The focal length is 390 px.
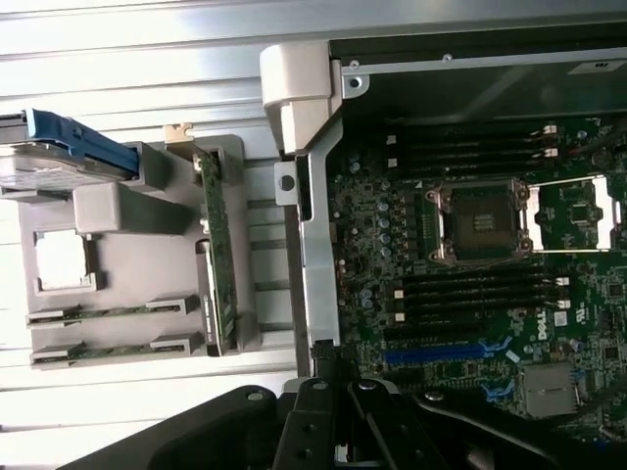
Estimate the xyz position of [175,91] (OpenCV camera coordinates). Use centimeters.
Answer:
(-13.2, -14.3, 37.0)

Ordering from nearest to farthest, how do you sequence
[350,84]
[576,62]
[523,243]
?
[350,84] → [576,62] → [523,243]

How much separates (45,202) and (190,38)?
20.9cm

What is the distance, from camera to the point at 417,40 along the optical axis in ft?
0.673

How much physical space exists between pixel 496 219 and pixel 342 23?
237 mm

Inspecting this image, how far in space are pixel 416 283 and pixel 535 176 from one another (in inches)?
5.86

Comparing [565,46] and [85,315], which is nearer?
[565,46]

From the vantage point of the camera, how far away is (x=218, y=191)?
322mm

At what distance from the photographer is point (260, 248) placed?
0.371m

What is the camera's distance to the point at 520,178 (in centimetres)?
35.4

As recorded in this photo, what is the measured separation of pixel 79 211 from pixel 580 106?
15.67 inches

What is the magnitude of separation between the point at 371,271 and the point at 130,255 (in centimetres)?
22.7

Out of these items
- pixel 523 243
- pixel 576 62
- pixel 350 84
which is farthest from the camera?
pixel 523 243

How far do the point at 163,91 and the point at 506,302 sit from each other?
38.1cm

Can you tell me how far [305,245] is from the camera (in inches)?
8.48

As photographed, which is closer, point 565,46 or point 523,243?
point 565,46

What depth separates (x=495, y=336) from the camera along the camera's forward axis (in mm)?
357

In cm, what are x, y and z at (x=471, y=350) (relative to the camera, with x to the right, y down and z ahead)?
(14.7, 10.2, 35.4)

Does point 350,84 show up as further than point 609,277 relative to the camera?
No

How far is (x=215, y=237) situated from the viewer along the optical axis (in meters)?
0.299

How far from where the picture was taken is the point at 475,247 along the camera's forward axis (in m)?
0.354

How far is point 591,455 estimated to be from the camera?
7.5 cm

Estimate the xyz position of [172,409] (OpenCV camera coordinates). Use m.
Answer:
(-0.134, 0.164, 0.369)
